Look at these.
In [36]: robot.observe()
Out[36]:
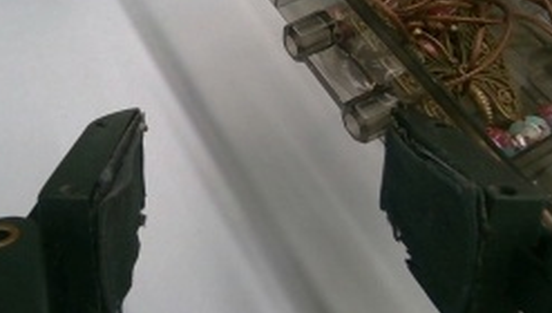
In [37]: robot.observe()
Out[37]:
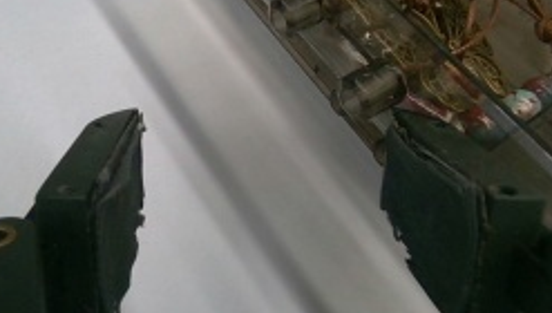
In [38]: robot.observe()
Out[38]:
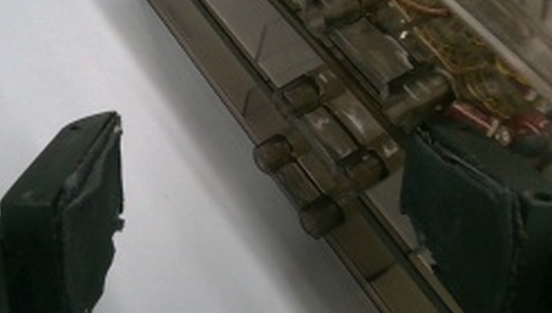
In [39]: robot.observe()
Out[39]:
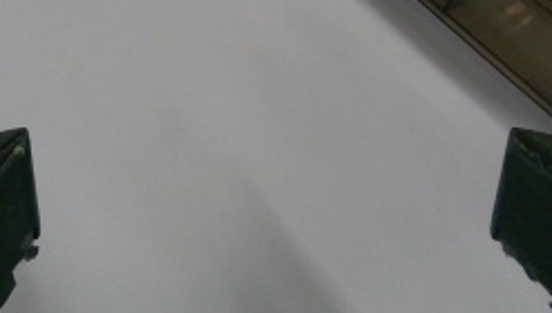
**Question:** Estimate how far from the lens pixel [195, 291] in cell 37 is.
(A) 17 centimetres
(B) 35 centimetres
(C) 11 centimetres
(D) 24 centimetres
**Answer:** A

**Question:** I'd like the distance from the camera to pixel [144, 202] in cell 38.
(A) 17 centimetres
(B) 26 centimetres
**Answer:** A

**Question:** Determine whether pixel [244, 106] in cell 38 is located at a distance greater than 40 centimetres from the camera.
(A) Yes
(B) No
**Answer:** B

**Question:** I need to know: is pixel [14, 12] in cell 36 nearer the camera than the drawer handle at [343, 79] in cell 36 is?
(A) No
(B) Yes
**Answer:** A

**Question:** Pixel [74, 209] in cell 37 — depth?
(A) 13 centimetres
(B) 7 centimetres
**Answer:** B

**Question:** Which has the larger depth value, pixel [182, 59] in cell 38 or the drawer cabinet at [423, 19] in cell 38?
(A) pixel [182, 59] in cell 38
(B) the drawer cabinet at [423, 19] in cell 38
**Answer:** A

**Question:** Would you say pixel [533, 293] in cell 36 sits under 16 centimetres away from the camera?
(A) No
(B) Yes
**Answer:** B

